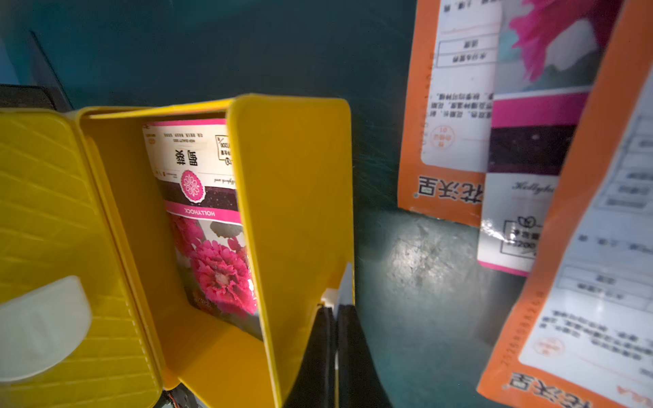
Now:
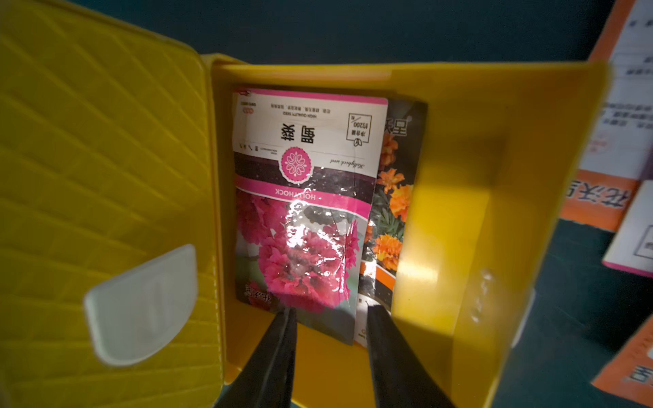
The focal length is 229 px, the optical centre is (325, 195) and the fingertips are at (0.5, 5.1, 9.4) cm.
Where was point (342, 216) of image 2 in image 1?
[238, 229]
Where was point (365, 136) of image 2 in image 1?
[231, 155]
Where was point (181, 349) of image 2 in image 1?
[93, 362]
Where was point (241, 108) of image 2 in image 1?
[147, 140]
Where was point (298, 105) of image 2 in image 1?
[181, 132]
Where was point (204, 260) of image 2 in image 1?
[107, 285]
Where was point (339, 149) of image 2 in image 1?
[217, 169]
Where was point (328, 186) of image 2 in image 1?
[220, 203]
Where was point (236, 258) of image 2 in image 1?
[180, 270]
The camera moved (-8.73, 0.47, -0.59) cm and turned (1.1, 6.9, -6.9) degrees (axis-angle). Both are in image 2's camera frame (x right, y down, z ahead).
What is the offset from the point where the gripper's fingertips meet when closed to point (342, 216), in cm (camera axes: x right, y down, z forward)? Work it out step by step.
In image 1: (238, 229)
Lens distortion: small
Corrected for the turn = (238, 229) rotated by (-1.1, -6.9, 6.9) degrees = (200, 222)
Disparity in x = 200 - 342 = -142 px
Pixels from centre = 200 - 325 = -125 px
Depth = (focal length * move right - pixels from centre * move ahead) / disparity = (229 * (-8.73) - (-125) * (-0.59)) / (-142) = (-1999.17 - 73.75) / (-142) = -2072.92 / (-142) = 14.6 cm
Right of the camera = (x - centre x) * depth / focal length = (342 - 325) * 14.6 / 229 = 1.1 cm
Down from the camera = (y - centre y) * depth / focal length = (216 - 195) * 14.6 / 229 = 1.3 cm
Offset = (right, down, depth) - fingertips = (1.1, 1.3, 14.6) - (0.5, 5.1, 9.4) = (0.6, -3.8, 5.2) cm
Between the fingers? no
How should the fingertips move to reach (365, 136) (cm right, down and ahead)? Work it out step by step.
In image 1: (231, 155)
Lens distortion: small
Corrected for the turn = (231, 155) rotated by (-1.1, -6.9, 6.9) degrees = (203, 144)
Disparity in x = 203 - 365 = -162 px
Pixels from centre = 203 - 325 = -122 px
Depth = (focal length * move right - pixels from centre * move ahead) / disparity = (229 * (-8.73) - (-122) * (-0.59)) / (-162) = (-1999.17 - 71.98) / (-162) = -2071.15 / (-162) = 12.8 cm
Right of the camera ≈ 2.2 cm
Down from the camera ≈ -3.1 cm
Offset = (right, down, depth) - fingertips = (2.2, -3.1, 12.8) - (0.5, 5.1, 9.4) = (1.7, -8.2, 3.4) cm
Between the fingers? no
